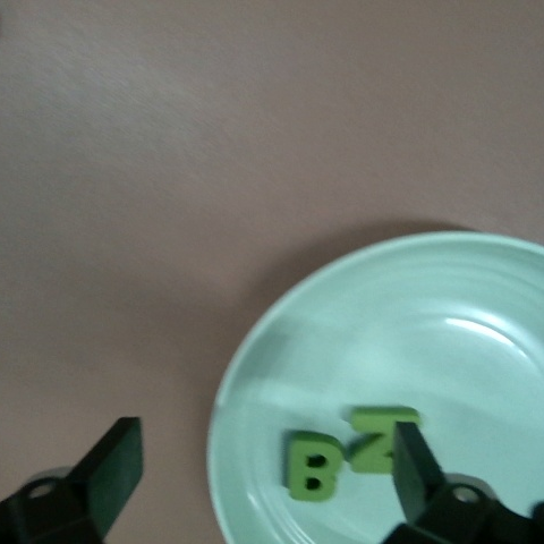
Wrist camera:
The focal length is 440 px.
| closer to TCP (the green plate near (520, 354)/the green letter near (313, 453)) | green letter |
